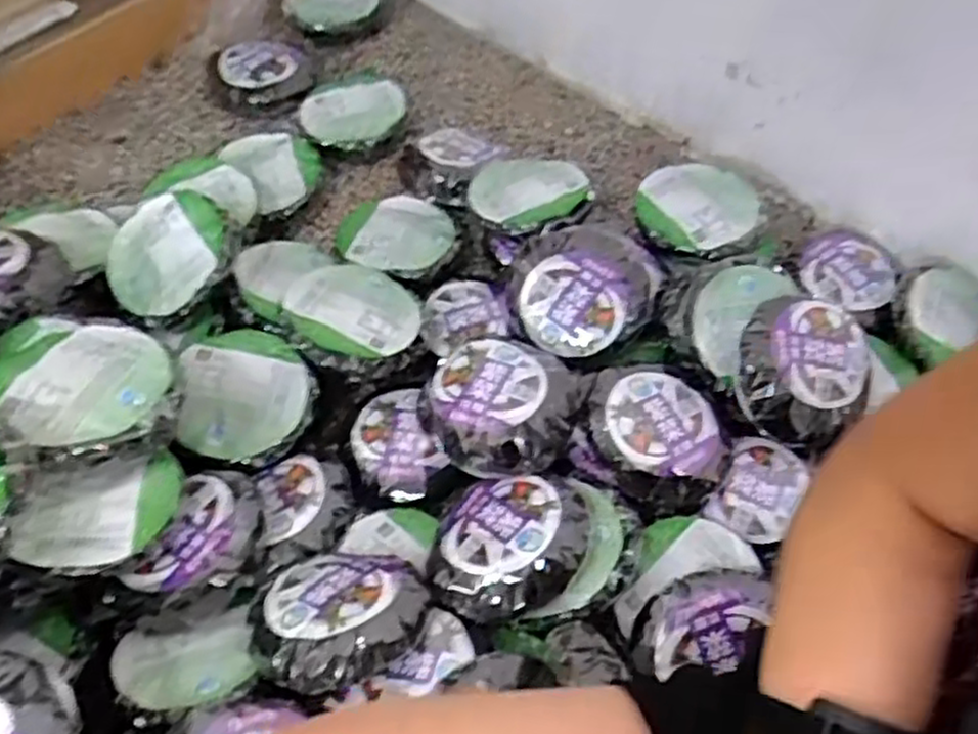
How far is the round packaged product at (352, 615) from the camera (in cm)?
69.9
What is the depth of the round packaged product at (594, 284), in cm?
90.6
